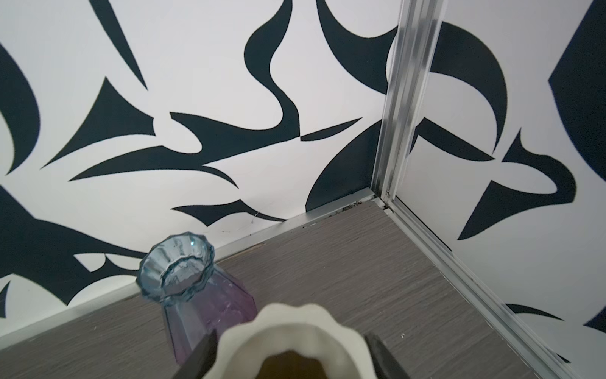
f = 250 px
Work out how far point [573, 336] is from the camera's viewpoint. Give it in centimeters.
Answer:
approximately 29.4 centimeters
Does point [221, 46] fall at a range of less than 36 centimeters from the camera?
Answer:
yes
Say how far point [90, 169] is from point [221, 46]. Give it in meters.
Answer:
approximately 0.192 meters
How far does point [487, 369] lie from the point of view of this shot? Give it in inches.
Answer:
approximately 10.3 inches
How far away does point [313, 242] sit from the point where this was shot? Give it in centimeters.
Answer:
approximately 39.1 centimeters
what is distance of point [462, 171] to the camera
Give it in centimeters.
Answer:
approximately 36.1 centimeters
